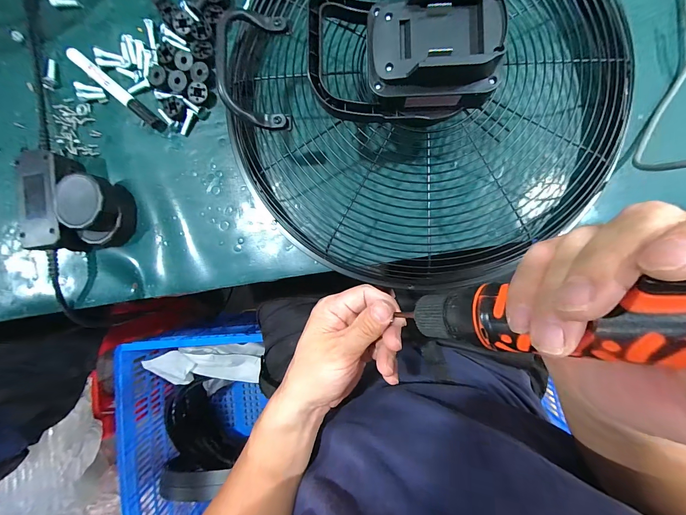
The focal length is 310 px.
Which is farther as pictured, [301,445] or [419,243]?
[419,243]

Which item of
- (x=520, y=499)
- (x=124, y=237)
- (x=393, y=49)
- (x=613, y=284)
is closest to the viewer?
(x=613, y=284)

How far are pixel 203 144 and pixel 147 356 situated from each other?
69.3 centimetres

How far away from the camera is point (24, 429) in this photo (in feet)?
1.857

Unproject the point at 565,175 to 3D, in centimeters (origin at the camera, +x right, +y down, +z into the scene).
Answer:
(25.8, -9.5, 35.8)

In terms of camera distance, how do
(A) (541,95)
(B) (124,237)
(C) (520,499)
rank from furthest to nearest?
(B) (124,237), (A) (541,95), (C) (520,499)

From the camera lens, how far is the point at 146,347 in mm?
741

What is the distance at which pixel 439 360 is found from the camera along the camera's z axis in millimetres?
369

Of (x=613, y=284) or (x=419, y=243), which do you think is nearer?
(x=613, y=284)

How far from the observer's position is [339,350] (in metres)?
0.270

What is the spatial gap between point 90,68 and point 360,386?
0.529 meters

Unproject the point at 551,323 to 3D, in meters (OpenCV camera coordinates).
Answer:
(0.093, 0.029, 0.138)

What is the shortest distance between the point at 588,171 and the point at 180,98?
495 mm

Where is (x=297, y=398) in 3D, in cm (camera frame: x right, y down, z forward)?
(-4.1, 12.9, 28.1)

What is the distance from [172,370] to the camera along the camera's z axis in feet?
2.472

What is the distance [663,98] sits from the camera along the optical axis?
14.14 inches

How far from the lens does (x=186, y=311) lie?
1049 millimetres

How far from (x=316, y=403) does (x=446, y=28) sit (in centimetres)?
35.5

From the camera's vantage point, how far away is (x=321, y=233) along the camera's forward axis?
378 mm

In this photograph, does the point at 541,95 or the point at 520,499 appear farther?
the point at 541,95

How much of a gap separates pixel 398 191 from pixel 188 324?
3.156ft

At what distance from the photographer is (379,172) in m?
0.393

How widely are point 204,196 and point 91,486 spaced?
1.260m
